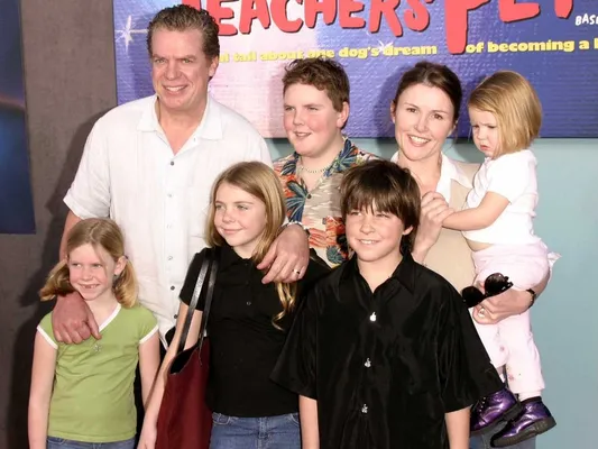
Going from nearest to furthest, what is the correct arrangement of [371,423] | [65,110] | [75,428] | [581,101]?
[371,423], [75,428], [581,101], [65,110]

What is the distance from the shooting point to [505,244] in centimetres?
212

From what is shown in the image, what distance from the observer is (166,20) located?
7.35ft

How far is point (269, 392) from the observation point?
203cm

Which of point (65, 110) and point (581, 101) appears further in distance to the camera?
point (65, 110)

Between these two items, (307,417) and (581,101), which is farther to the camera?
(581,101)

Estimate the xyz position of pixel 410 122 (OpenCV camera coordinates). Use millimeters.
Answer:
(310, -283, 2072)

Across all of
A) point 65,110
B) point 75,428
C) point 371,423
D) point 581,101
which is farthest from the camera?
point 65,110

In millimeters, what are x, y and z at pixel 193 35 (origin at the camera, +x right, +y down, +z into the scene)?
(-319, -572, 2247)

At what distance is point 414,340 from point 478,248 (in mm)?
475

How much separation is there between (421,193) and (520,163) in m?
0.29

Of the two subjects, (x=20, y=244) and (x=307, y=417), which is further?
(x=20, y=244)

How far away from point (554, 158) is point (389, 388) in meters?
1.45

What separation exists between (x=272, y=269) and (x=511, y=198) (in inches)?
27.6

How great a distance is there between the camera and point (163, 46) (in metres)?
2.23

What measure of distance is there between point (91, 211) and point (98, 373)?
0.53 m

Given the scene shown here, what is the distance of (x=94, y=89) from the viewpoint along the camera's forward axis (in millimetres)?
3301

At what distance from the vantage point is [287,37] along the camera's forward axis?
3024 millimetres

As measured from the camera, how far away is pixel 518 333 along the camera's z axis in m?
2.13

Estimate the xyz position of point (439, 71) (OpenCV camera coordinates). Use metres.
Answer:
(0.39, -0.43, 2.07)

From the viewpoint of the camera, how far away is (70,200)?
244 cm

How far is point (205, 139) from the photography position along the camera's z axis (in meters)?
2.33

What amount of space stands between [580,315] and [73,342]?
190 centimetres
